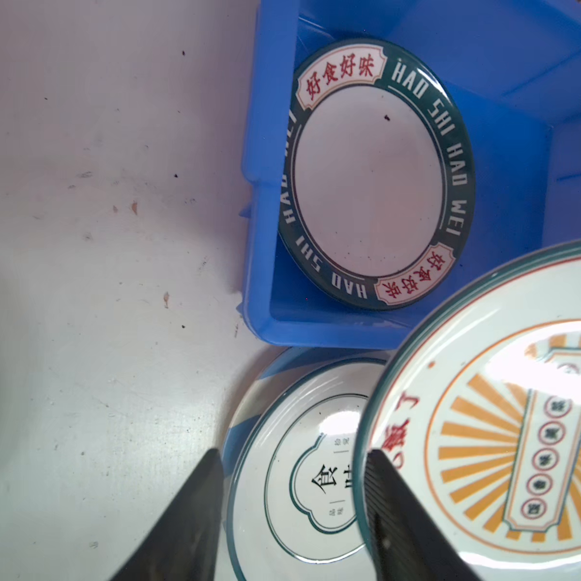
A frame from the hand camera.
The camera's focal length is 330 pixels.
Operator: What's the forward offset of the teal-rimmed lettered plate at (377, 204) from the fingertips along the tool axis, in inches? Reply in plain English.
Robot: Along the tool axis, the teal-rimmed lettered plate at (377, 204) sits beyond the tool tip by 8.6 in.
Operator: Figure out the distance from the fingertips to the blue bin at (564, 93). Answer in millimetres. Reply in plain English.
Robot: Distance from the claw tips to the blue bin at (564, 93) is estimated at 404 mm.
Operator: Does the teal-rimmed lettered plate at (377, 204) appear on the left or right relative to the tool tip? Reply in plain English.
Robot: From the hand's current position, the teal-rimmed lettered plate at (377, 204) is to the right.
